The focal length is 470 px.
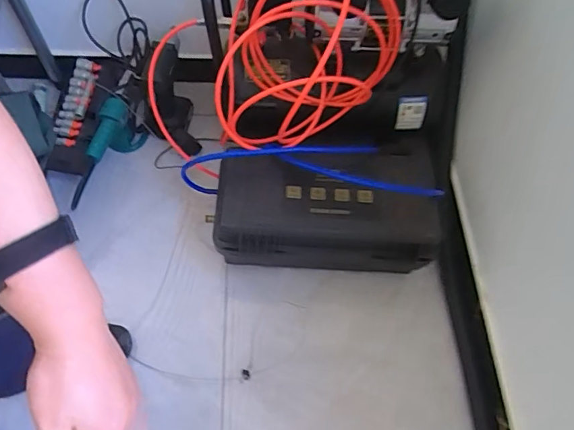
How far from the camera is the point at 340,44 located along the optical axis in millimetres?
880

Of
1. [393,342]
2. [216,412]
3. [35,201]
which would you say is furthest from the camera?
[393,342]

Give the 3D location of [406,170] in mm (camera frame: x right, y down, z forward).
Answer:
(235, -88, 942)

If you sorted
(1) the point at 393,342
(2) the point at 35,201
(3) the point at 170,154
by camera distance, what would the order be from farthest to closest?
(3) the point at 170,154
(1) the point at 393,342
(2) the point at 35,201

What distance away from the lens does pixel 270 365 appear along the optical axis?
890 millimetres

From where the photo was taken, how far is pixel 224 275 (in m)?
0.968

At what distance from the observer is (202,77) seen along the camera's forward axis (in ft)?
3.971

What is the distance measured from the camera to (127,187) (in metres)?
1.051

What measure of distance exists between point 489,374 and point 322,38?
2.267 ft

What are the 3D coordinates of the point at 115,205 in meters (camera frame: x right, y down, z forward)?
(-0.377, -0.021, 1.029)

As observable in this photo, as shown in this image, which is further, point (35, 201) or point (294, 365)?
point (294, 365)

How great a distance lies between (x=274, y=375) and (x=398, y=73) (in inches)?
24.68

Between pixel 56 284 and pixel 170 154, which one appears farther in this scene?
pixel 170 154

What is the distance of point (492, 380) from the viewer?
88.3 cm

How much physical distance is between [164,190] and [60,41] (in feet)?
1.371

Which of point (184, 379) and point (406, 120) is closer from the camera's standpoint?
point (184, 379)

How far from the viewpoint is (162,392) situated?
847mm

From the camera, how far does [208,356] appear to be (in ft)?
2.864

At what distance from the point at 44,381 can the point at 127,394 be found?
2.48 inches

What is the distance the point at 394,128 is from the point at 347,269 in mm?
321

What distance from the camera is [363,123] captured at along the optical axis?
3.303ft

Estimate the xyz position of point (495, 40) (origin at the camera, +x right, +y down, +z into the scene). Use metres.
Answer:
(0.487, -0.408, 1.125)

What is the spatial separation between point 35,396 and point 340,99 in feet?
2.401
